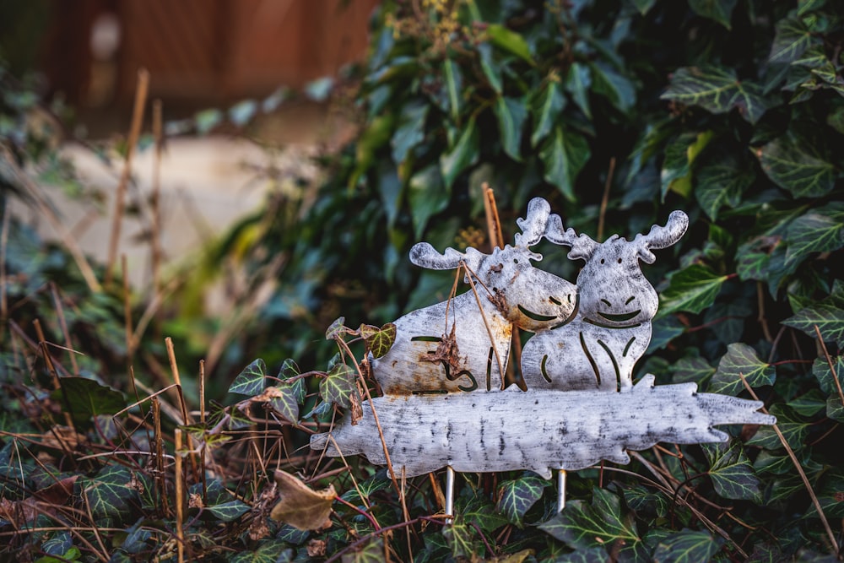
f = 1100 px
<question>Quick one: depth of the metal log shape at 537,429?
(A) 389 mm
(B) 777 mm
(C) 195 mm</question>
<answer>B</answer>
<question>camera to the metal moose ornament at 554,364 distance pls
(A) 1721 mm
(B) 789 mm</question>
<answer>B</answer>
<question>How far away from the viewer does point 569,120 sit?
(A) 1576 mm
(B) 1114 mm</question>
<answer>B</answer>
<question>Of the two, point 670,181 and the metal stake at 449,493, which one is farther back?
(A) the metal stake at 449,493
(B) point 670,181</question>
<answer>B</answer>
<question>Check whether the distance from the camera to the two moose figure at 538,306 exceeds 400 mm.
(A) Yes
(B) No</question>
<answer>A</answer>
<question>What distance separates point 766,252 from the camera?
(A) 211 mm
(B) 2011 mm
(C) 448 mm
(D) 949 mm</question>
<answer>D</answer>
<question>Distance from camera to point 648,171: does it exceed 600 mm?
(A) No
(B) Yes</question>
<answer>B</answer>
